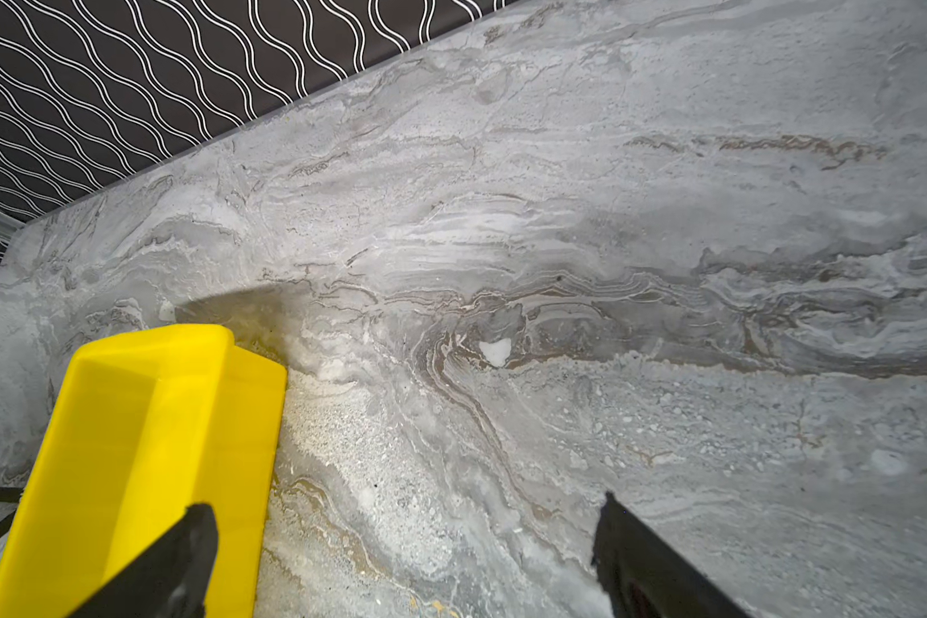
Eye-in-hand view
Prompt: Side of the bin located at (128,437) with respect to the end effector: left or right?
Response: left

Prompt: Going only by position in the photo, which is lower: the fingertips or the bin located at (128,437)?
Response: the fingertips

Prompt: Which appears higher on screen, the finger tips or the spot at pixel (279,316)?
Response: the spot at pixel (279,316)

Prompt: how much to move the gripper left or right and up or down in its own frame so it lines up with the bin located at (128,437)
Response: left by 9.8 inches / down by 6.6 inches

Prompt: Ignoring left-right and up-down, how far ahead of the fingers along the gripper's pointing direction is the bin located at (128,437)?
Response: 7.9 inches

